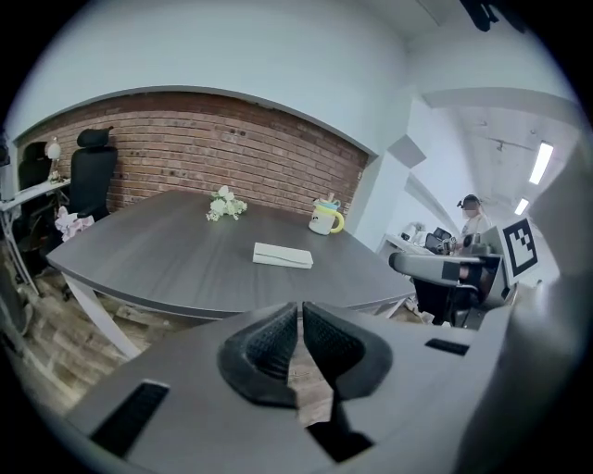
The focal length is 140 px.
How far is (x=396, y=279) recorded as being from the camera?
0.475 m

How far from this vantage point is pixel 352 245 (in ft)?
2.259

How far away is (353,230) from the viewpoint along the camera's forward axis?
3.922 ft

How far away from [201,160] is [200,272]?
0.902 meters

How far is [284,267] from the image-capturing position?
362 mm

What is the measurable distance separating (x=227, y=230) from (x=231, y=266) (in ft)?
0.642

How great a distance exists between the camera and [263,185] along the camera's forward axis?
0.978 metres

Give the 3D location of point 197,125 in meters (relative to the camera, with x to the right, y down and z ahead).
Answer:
(-0.653, -0.728, 0.658)

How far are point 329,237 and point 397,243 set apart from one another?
127.3cm

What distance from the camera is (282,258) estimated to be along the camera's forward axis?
0.354 m

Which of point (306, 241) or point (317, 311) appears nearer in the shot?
point (317, 311)

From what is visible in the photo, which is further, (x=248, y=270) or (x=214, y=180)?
(x=214, y=180)

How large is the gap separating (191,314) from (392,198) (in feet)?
4.933

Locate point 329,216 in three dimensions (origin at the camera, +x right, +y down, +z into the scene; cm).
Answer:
(15.7, -9.6, 66.8)

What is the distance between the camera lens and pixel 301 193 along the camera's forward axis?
1.085 meters

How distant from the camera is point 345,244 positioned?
67.1 centimetres

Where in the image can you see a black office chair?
(92, 176)

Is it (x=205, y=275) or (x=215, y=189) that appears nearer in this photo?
(x=205, y=275)

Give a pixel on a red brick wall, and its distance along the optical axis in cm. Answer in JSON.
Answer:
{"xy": [233, 157], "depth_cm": 83.1}
